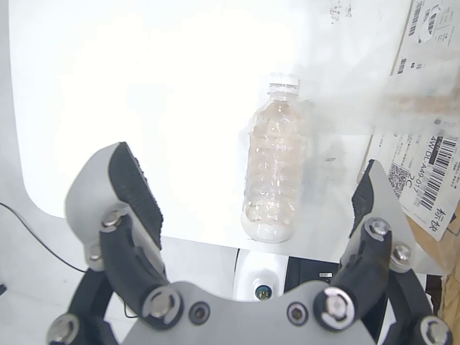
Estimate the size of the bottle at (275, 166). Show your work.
True span ≈ 19.1 cm
Endpoints: (267, 242), (285, 74)
Span in pixels = √((285 - 267)² + (242 - 74)²) = 169 px
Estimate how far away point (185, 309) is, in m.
0.059
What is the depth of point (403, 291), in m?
0.074
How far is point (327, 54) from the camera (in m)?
0.254
